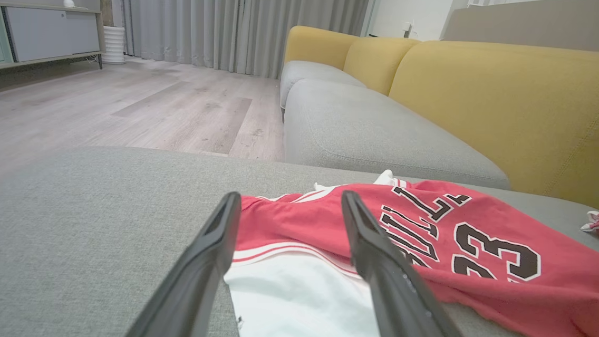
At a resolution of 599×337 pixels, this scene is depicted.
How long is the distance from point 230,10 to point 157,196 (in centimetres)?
356.1

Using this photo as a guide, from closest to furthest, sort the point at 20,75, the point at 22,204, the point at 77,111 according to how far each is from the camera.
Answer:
the point at 22,204, the point at 77,111, the point at 20,75

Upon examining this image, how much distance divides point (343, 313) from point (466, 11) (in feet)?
6.330

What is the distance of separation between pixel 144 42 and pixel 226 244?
13.178 feet

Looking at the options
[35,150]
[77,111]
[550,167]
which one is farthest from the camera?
[77,111]

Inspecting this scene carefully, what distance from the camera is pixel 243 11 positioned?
10.467 feet

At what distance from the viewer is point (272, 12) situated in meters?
3.222

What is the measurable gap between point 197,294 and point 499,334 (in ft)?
0.803

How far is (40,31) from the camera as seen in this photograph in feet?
5.376

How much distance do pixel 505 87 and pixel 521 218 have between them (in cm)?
71.9

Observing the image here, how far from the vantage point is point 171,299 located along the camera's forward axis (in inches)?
2.35

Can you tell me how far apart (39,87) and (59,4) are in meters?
1.072

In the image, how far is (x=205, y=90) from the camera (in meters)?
2.285

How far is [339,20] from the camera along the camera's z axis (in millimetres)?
3327

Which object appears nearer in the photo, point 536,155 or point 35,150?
point 536,155

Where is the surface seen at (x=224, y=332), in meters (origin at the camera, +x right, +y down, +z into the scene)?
(-0.049, 0.108, 0.161)

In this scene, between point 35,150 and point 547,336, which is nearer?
point 547,336

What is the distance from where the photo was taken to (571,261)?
0.801ft

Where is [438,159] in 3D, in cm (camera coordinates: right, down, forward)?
(35.7, -2.4, 67.0)

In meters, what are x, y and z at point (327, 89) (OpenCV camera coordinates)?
(0.129, -0.361, 1.201)

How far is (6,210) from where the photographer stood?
0.227 m

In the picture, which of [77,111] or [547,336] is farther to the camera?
[77,111]

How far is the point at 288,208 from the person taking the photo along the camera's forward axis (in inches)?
9.50
